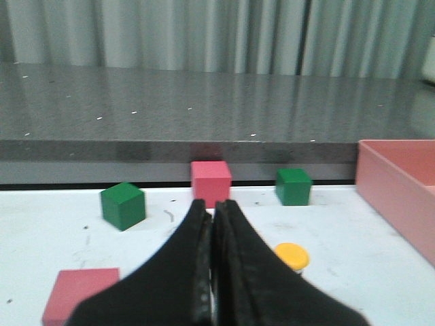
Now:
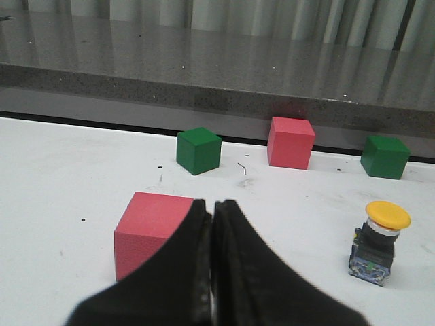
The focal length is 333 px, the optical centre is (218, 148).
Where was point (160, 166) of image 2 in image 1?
[85, 227]
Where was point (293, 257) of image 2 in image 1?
hidden
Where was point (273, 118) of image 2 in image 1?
[193, 163]
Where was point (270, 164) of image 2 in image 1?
hidden
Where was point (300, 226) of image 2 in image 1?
hidden
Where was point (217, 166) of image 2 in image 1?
[144, 218]
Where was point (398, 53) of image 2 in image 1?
[300, 79]
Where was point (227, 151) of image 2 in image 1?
[153, 199]
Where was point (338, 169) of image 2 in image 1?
[256, 202]
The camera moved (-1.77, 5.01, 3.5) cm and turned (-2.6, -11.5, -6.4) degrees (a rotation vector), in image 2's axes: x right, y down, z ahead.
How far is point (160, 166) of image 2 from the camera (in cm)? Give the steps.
In image 1: (85, 227)
Lens distortion: small
Without the rotation = (85, 227) rotated by (2.6, 11.5, 6.4) degrees = (152, 196)
Parallax in y = 196 - 166 = 30 px
Pixels from centre = 196 - 148 = 48 px
Depth = (focal length * move down - pixels from centre * move ahead) / parallax = (333 * 5.01 - 48 * 3.5) / 30 = (1668.33 - 168) / 30 = 1500.33 / 30 = 50.0 cm
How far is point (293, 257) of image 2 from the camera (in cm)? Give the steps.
In image 1: hidden, so can't triangulate
Depth by eye: about 35.1 cm
